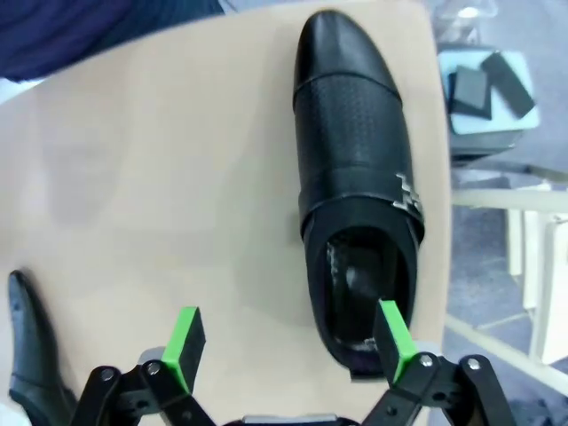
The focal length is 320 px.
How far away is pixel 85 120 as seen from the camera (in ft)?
0.944

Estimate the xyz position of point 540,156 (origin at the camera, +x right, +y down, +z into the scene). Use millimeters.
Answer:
(1038, -255, 996)

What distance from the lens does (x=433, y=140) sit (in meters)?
0.246

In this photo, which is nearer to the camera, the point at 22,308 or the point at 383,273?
the point at 383,273

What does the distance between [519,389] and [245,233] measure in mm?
1721

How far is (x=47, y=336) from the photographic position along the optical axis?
1.106ft

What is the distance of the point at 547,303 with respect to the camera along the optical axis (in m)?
0.466

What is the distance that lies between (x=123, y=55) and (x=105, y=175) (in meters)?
0.125

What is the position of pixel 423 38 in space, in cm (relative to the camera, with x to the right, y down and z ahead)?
(12.1, -15.7, 23.1)

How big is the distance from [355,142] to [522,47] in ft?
4.497

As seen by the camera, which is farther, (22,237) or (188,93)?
(22,237)

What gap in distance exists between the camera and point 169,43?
0.860 ft

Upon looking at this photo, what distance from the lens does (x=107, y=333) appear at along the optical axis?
332 mm

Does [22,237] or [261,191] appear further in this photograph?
[22,237]

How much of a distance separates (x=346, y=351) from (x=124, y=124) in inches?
11.00

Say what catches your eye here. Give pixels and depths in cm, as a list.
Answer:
- edge shoe [355, 150]: 19.1 cm

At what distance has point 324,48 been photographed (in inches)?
8.32

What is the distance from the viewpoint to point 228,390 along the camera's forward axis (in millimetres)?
319
